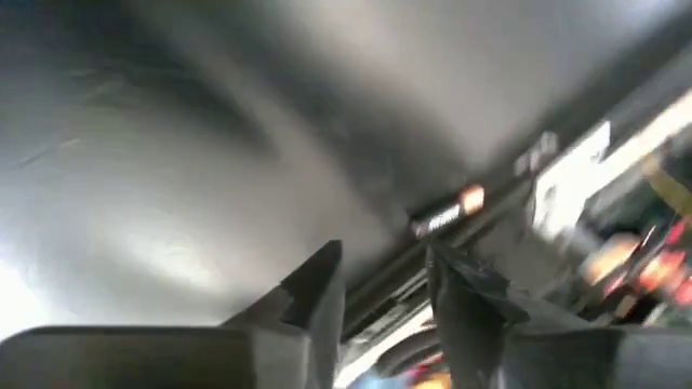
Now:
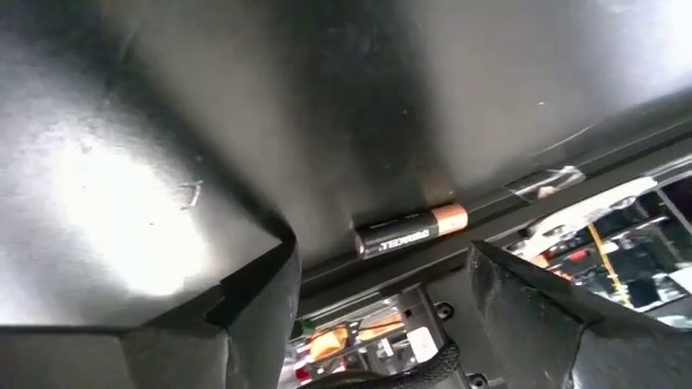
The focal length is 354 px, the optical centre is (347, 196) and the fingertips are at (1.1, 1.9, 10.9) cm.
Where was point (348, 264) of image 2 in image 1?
[413, 248]
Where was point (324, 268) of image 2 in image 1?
[395, 259]
